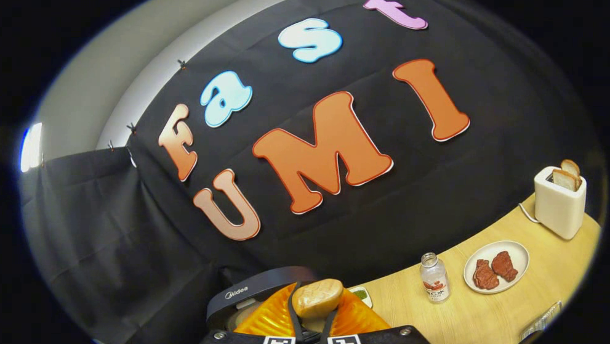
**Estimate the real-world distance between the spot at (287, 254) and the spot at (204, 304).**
0.52m

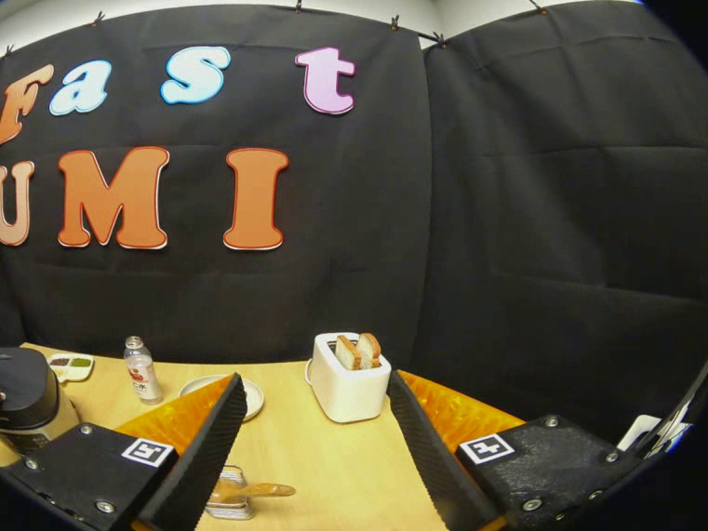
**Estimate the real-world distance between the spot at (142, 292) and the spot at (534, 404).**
1.13m

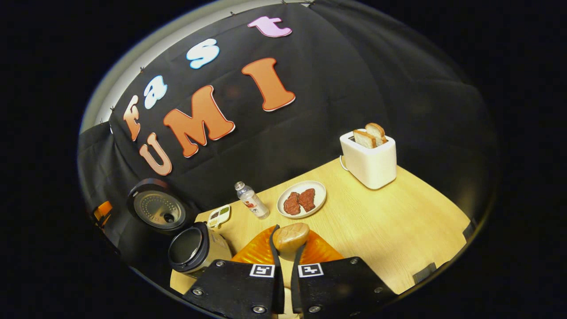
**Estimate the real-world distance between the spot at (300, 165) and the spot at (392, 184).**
0.48m

